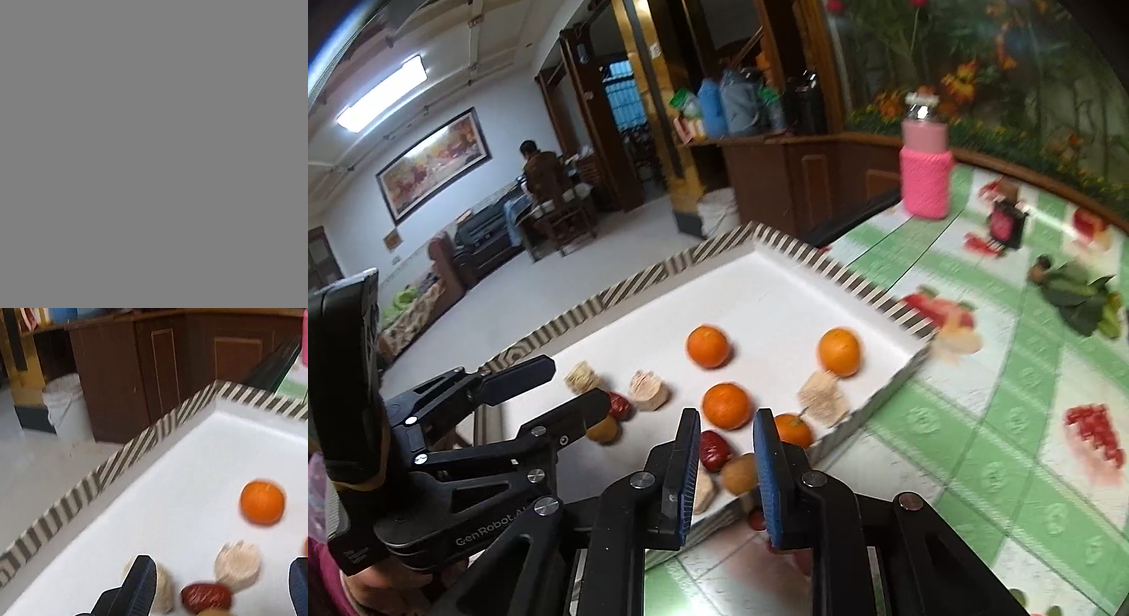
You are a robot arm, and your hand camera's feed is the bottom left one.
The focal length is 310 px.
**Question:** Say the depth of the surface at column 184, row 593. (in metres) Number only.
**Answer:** 0.15

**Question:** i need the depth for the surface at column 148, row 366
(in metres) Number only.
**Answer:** 1.45

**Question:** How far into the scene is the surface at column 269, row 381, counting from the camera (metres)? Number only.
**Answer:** 0.42

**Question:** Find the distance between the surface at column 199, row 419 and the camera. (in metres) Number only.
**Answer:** 0.31

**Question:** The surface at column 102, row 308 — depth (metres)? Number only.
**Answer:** 1.39

